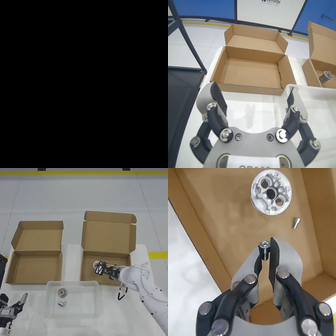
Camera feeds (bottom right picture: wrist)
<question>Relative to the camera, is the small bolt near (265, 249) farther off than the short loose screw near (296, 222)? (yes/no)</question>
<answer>No</answer>
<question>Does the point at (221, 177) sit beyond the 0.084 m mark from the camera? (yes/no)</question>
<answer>Yes</answer>
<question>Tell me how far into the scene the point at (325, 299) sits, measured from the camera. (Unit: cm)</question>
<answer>About 21.2 cm from the camera.</answer>
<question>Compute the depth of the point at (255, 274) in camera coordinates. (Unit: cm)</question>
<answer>The point at (255, 274) sits about 9.3 cm away.</answer>
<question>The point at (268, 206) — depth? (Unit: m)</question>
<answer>0.155 m, roughly.</answer>
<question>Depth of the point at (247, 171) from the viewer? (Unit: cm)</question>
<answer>I'd say 18.6 cm.</answer>
